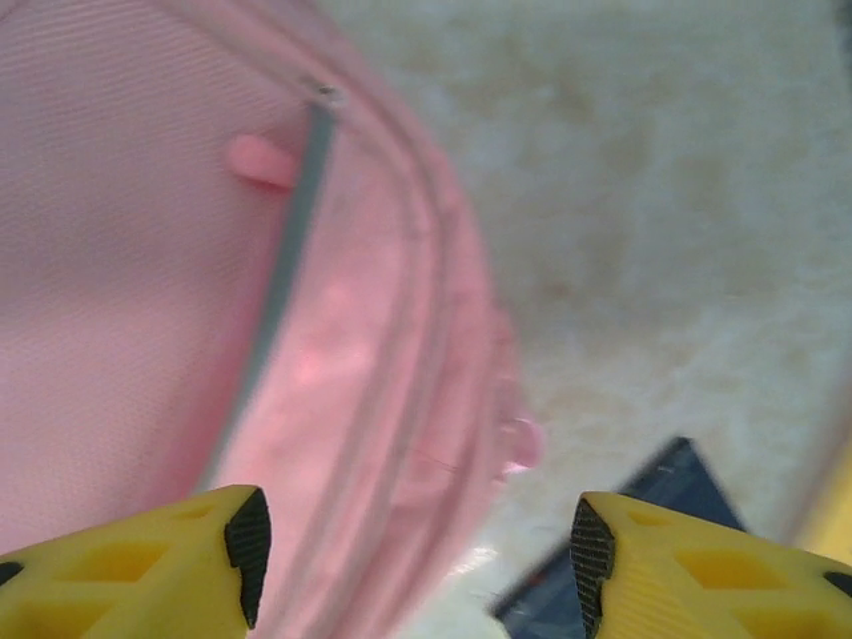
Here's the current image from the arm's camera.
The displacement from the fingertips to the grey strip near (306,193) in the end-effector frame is 38 millimetres left, 35 millimetres up and 105 millimetres forward.
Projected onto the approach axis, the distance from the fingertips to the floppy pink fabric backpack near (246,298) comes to 88 millimetres.
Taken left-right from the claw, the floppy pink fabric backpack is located 57 millimetres left.
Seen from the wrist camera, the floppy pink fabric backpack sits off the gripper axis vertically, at 4 millimetres up.
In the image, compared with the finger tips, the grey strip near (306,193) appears higher.
